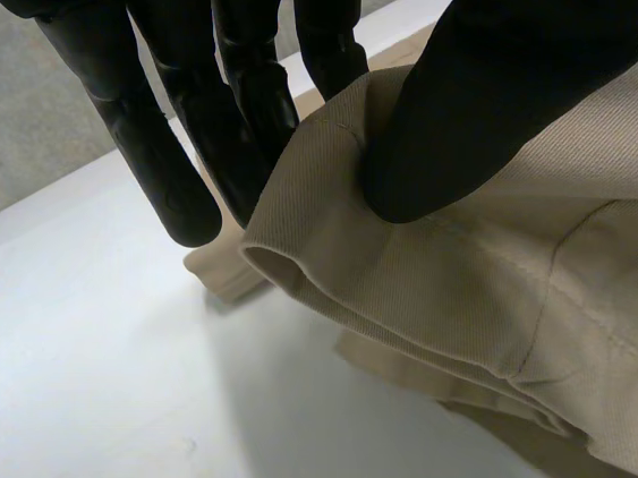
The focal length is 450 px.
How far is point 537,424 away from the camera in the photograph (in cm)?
15.3

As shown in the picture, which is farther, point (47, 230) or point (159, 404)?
point (47, 230)

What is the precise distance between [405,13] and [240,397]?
2.080ft

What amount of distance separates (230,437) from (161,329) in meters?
0.098

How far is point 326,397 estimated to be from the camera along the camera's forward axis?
0.188m

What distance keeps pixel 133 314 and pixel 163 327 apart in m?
0.037

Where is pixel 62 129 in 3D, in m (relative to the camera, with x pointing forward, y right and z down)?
(0.623, -0.366, -0.156)

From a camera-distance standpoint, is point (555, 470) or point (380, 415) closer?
point (555, 470)

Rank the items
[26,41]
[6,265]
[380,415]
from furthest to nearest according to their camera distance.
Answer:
[26,41] > [6,265] > [380,415]

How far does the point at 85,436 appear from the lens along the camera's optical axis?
0.723 ft

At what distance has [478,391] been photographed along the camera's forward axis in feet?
0.545

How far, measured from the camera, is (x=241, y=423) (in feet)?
0.634

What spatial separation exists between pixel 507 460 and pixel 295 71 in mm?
592

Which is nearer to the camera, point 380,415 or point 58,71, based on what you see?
point 380,415

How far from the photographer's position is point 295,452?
0.574ft

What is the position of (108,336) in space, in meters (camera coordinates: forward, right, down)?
(0.279, -0.134, 0.062)

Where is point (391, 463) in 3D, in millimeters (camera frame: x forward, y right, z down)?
(161, 26, 81)

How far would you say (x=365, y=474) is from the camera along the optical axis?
16.1cm

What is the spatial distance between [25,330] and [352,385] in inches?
10.81

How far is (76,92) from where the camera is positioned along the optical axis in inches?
23.94

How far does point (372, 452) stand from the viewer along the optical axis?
0.166 meters

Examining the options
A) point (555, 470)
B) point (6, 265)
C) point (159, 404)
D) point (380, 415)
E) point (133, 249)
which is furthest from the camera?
point (6, 265)

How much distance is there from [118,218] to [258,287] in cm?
24.0
